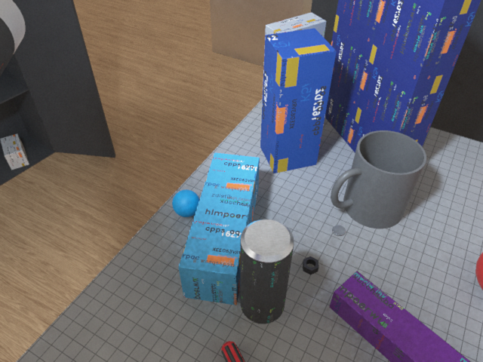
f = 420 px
When the can at (x=265, y=269) and the mug at (x=376, y=187) are compared by distance to the camera, the closer is the can.
When the box at (x=219, y=230) and point (x=343, y=124) are compared by distance to the camera, the closer is the box at (x=219, y=230).
When the nut at (x=308, y=268) and point (x=130, y=207) are compared by distance to the camera, the closer is the nut at (x=308, y=268).
When point (x=13, y=305) and point (x=159, y=27) are compared by distance to the camera, the closer is point (x=13, y=305).
